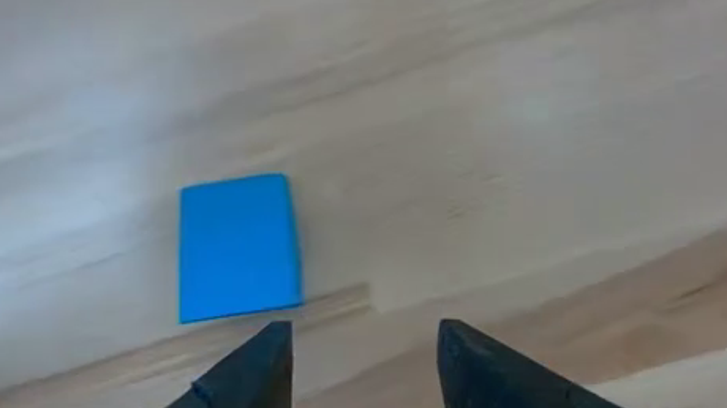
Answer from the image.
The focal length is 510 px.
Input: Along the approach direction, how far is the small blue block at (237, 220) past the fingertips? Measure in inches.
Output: 1.4 in forward.
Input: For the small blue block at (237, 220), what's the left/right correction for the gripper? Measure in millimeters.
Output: Something like 33 mm left.
